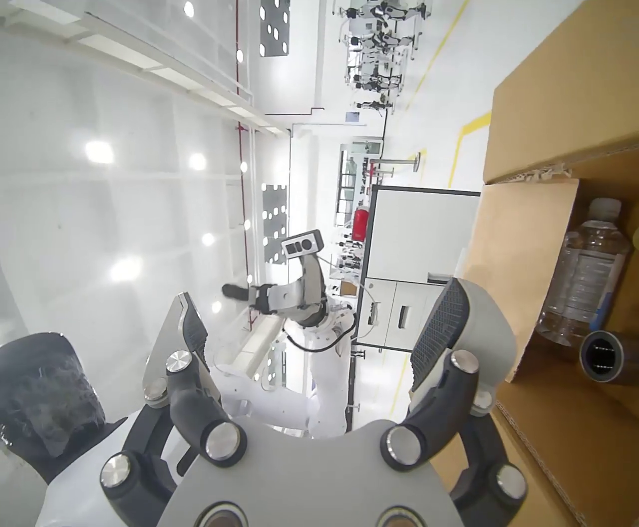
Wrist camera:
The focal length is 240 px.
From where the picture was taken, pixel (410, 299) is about 99.9 cm away.
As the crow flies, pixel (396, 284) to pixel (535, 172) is 78.4 cm.
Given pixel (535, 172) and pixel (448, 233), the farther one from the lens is pixel (448, 233).
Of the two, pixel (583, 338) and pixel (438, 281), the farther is pixel (438, 281).
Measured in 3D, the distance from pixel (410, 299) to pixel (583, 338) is 73.0 cm.
